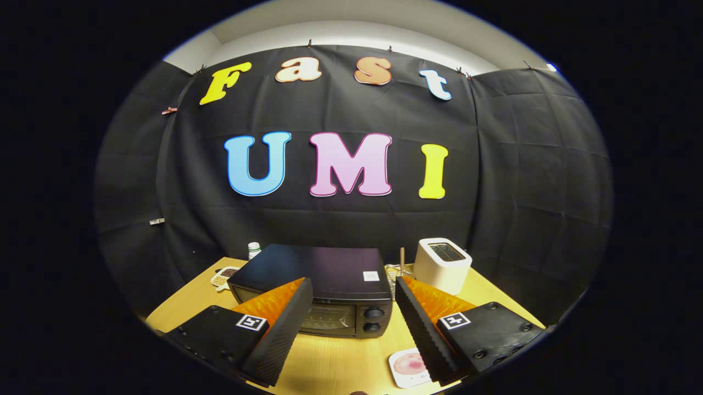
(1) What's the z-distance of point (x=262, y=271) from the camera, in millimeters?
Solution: 328 millimeters.
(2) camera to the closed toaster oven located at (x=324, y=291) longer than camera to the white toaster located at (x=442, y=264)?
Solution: No.
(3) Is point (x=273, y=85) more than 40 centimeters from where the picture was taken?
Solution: Yes.
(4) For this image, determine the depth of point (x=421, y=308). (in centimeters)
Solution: 8.5 centimeters.
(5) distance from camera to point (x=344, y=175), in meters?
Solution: 0.773 meters.
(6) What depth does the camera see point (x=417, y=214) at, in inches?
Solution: 33.8 inches.
